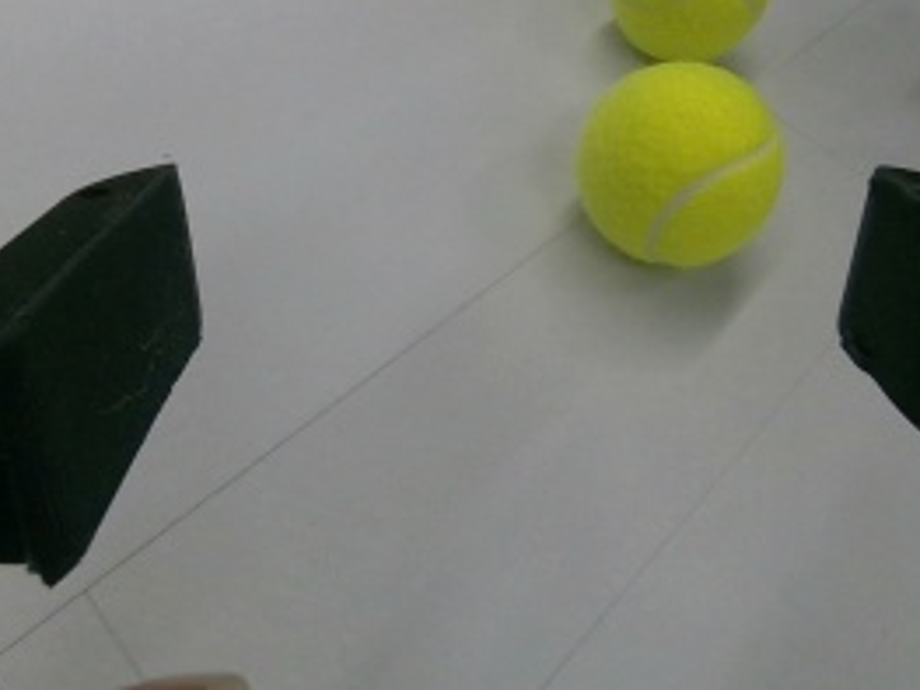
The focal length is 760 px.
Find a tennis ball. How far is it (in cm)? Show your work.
Pixel: (680, 155)
Opposite edges: (578, 164), (781, 164)
Span in the image = 781 − 578 = 203 px
Actual span ≈ 6.2 cm
Distance = focal length × actual span ÷ span in the image = 760 × 6.2 ÷ 203 = 23.2 cm
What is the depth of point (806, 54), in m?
0.363
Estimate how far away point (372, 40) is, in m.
0.323
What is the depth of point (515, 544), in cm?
20.3
